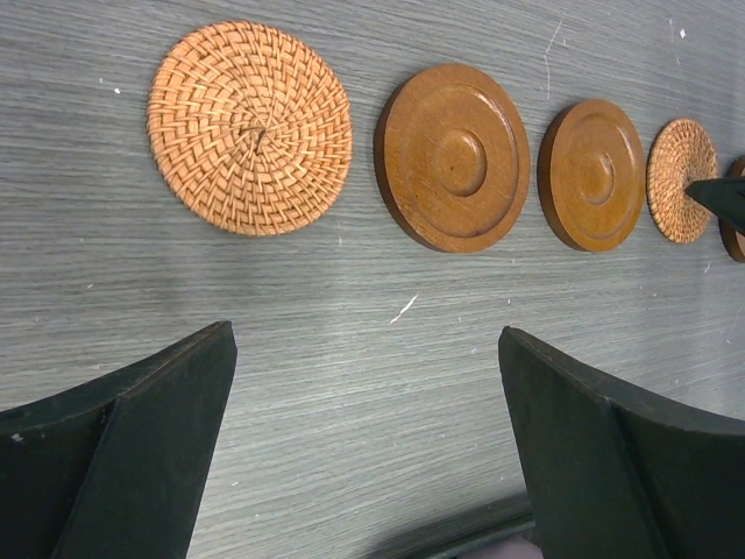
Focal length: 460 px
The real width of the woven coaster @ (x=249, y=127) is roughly 9.6cm.
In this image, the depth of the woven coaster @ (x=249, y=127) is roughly 21.2cm.
